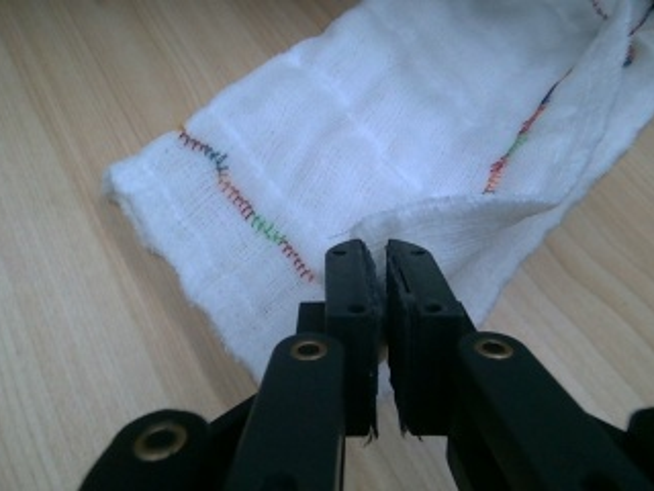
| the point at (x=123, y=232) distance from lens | 14.7 centimeters. |
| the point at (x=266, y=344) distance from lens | 12.6 centimeters. |
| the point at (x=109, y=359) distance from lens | 13.3 centimeters. |
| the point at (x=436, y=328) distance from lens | 7.4 centimeters. |
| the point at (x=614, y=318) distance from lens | 16.5 centimeters. |
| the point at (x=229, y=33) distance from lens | 20.0 centimeters. |
